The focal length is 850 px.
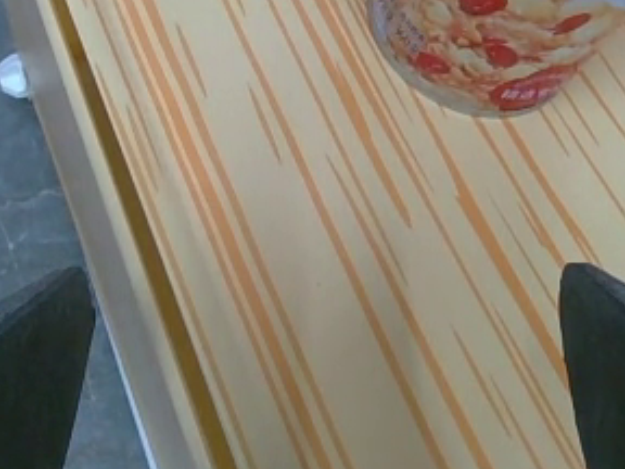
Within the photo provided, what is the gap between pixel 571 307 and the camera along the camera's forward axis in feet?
0.462

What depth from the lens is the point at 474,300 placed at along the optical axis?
20.5cm

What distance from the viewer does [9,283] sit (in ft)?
1.653

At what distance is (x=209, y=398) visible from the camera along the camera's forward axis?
18.2 cm

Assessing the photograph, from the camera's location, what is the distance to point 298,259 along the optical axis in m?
0.198

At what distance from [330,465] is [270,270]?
0.147 ft

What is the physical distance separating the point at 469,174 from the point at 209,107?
6.9 cm

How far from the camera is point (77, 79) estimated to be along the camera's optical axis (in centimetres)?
20.6

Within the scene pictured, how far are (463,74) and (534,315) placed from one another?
0.207ft

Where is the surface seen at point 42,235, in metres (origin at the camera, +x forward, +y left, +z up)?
(0.518, 0.163, 0.000)

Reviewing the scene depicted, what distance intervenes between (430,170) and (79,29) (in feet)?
0.311

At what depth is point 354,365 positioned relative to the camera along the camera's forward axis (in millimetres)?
191

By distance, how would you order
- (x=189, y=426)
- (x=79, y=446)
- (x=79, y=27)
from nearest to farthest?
(x=189, y=426), (x=79, y=27), (x=79, y=446)

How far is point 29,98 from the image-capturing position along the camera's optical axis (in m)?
0.553

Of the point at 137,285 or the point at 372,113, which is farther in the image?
the point at 372,113

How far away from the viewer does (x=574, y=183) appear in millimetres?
226

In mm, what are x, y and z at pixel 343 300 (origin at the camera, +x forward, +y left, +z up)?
(197, -7, -15)

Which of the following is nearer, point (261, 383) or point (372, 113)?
point (261, 383)

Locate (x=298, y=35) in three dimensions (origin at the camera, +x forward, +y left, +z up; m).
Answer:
(0.226, 0.004, 0.054)

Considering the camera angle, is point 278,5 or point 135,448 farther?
point 135,448

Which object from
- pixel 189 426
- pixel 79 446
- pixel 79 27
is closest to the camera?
pixel 189 426

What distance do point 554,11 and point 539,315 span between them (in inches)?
2.86

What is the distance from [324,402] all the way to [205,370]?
2.7 cm
